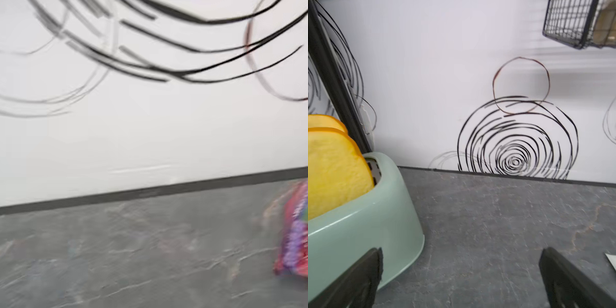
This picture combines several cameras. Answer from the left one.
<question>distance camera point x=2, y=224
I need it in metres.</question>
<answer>~0.480 m.</answer>
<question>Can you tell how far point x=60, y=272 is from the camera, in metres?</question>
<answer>~0.411 m.</answer>
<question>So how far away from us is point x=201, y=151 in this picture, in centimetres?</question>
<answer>~47.7 cm.</answer>
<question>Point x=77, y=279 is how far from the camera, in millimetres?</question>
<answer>~399 mm.</answer>
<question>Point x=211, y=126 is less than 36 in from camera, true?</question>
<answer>Yes.</answer>
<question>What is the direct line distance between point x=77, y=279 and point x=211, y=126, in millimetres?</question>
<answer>~198 mm.</answer>
